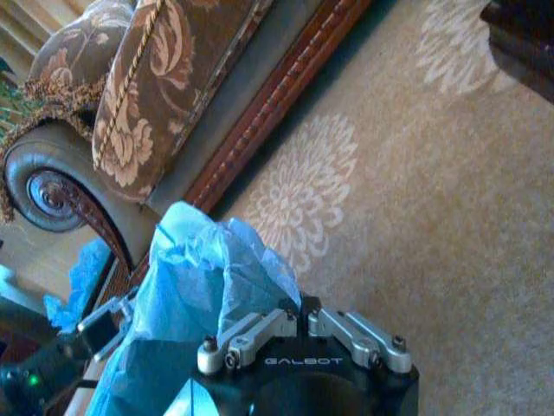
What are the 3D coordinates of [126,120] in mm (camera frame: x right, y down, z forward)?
(-389, -176, 712)

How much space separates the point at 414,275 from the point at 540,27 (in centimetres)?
25.6

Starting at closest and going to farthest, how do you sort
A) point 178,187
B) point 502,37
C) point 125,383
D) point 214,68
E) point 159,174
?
point 125,383 < point 502,37 < point 214,68 < point 159,174 < point 178,187

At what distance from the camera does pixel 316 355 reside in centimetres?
13.4

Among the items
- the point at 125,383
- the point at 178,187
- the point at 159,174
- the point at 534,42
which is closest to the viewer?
the point at 125,383

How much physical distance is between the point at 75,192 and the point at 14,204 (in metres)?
0.19

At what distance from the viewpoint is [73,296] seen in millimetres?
1440

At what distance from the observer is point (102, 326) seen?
0.34 metres

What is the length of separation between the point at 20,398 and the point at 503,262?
1.759 ft

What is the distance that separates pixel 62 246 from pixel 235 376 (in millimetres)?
2653

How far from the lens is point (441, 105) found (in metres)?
0.48

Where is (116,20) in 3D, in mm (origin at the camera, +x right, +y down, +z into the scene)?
(-534, -473, 915)

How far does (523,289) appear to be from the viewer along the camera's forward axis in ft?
0.95

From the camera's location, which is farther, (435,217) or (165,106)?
(165,106)

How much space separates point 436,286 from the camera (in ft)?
1.18

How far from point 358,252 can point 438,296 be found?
149mm

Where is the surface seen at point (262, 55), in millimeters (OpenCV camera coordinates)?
(-44, -304, 721)

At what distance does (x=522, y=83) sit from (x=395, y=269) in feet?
0.84

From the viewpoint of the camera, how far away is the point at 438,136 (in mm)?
457

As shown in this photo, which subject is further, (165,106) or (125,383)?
(165,106)

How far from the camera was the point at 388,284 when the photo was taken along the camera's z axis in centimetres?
41.5

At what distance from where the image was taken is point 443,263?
0.37m

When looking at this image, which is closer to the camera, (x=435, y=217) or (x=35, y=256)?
(x=435, y=217)
